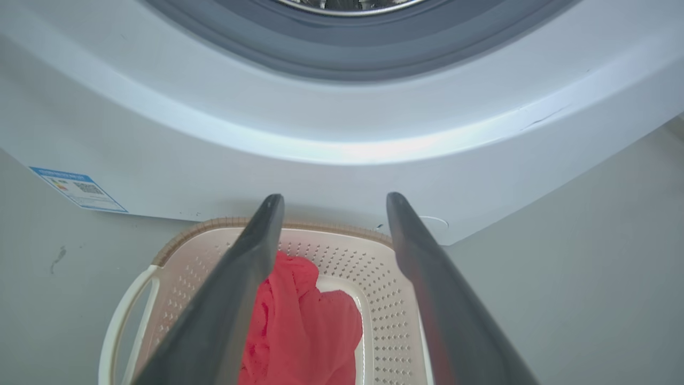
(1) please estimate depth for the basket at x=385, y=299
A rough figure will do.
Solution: About 368 millimeters
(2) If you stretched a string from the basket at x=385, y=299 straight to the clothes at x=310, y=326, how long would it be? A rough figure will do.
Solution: About 132 millimeters
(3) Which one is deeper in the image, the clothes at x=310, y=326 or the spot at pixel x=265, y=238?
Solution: The clothes at x=310, y=326
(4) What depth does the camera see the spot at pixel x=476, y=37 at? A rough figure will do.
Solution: About 171 millimeters
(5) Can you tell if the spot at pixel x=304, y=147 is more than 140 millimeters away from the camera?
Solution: Yes
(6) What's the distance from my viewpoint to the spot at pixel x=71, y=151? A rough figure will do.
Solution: About 258 millimeters
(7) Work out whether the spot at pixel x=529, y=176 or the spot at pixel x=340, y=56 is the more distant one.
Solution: The spot at pixel x=529, y=176
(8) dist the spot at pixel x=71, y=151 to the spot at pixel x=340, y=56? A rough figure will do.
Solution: About 289 millimeters
